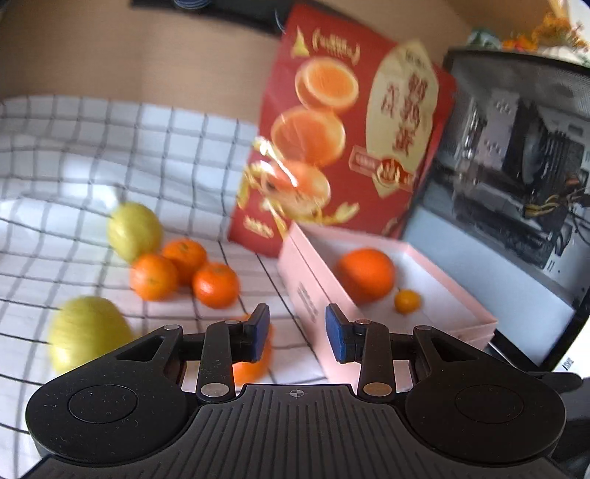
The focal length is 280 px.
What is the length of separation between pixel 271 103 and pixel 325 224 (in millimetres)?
166

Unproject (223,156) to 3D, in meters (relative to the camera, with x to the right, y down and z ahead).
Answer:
(-0.102, -0.123, 0.370)

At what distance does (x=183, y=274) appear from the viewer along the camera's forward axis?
0.790 feet

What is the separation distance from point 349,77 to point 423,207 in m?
0.24

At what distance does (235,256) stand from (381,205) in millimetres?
206

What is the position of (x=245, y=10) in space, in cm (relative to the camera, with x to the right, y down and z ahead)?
(-6.8, -31.2, 26.8)

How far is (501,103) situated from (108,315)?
1.638 feet

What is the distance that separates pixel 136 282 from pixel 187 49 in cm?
30.2

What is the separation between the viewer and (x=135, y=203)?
0.25 metres

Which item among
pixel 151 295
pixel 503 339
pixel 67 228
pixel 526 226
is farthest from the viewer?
pixel 526 226

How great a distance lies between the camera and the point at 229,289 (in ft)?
0.78

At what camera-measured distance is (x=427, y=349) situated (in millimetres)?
78

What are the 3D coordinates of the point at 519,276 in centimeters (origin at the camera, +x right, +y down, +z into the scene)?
(28.3, 4.3, 26.0)

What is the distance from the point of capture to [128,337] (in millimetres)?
135

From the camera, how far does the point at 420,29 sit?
1.193ft

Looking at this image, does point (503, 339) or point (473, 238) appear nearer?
point (503, 339)

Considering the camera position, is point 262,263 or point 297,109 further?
point 262,263

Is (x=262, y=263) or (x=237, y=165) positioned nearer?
(x=262, y=263)

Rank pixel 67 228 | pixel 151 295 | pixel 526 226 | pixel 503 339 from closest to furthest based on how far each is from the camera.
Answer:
pixel 151 295 → pixel 67 228 → pixel 503 339 → pixel 526 226

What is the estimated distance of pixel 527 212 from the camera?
28.1 centimetres

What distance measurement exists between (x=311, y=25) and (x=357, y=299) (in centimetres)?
34.4

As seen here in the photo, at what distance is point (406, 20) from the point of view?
1.139 ft

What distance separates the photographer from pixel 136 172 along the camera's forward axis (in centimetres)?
29.7
